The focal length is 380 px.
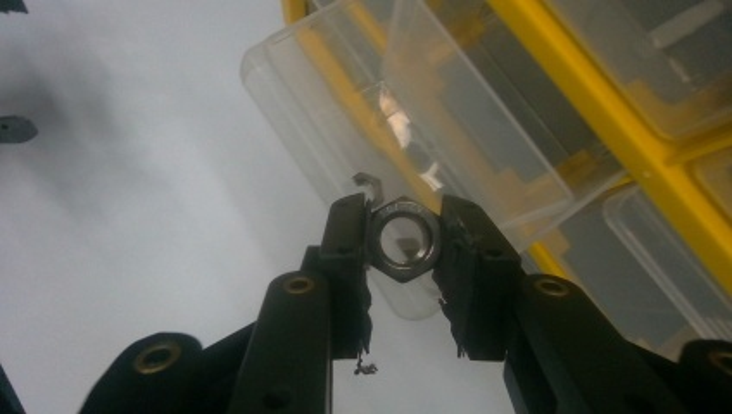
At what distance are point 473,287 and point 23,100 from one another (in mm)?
417

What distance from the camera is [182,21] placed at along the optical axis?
35.6 centimetres

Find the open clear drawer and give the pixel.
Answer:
[406,121]

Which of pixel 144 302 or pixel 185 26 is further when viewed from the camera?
pixel 185 26

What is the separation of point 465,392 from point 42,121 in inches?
16.77

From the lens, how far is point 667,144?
126 millimetres

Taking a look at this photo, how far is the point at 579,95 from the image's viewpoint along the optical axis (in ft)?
0.449

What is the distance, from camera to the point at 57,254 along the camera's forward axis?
0.298 m

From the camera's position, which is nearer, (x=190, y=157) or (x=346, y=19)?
(x=346, y=19)

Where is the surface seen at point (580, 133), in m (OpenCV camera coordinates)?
(0.131, -0.044, 0.227)

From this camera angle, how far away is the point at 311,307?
0.067 meters

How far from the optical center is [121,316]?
0.962 feet

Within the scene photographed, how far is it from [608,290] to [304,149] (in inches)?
6.80

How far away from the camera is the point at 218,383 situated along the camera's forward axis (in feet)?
0.204

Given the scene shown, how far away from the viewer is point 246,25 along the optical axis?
1.189 ft

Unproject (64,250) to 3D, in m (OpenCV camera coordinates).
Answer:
(-0.242, 0.036, 0.300)

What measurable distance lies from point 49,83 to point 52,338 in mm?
219

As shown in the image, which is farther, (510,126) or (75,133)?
(75,133)
